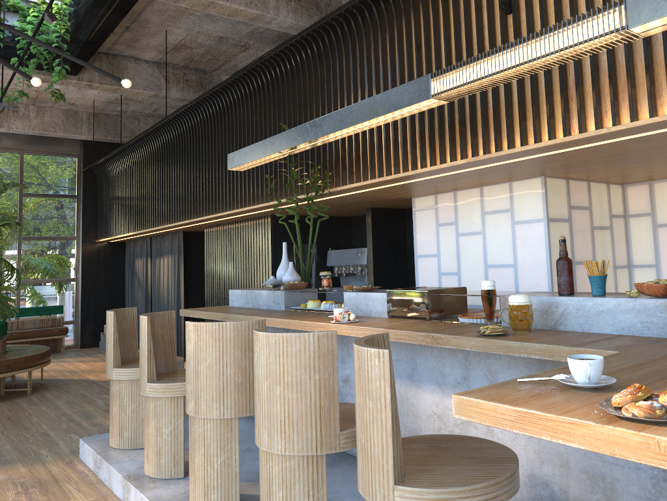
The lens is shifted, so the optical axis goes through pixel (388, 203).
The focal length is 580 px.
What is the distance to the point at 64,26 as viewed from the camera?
20.7 ft

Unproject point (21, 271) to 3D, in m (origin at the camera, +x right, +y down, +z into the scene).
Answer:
(-6.82, 1.24, 10.73)

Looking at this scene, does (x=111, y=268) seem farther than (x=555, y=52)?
Yes

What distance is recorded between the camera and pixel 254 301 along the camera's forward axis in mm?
4919

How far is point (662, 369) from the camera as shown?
1.65 m

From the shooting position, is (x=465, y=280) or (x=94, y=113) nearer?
(x=465, y=280)

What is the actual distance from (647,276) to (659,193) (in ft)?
2.48

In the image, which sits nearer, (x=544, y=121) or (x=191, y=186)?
(x=544, y=121)

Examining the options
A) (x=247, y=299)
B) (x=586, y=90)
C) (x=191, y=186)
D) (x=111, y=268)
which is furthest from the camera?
(x=111, y=268)

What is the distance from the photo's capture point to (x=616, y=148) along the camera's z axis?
11.7 ft

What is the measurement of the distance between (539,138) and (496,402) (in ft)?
7.85

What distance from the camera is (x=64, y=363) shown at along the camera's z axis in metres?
9.30

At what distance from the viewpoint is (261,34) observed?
762 cm

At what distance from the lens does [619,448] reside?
1110mm

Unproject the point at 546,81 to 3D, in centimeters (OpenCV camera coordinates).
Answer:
(93, -72, 342)

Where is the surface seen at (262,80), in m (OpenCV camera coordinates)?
(-1.36, -1.32, 6.20)

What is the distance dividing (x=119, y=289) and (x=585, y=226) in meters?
9.79

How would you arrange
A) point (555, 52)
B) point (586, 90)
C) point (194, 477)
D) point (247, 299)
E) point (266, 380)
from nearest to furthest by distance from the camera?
point (266, 380) < point (555, 52) < point (194, 477) < point (586, 90) < point (247, 299)

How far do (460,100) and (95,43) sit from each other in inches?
192

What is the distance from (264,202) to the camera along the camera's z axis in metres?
6.08

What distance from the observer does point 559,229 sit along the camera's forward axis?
4.71 m

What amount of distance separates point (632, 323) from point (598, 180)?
291 cm

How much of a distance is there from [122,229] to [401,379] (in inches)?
322
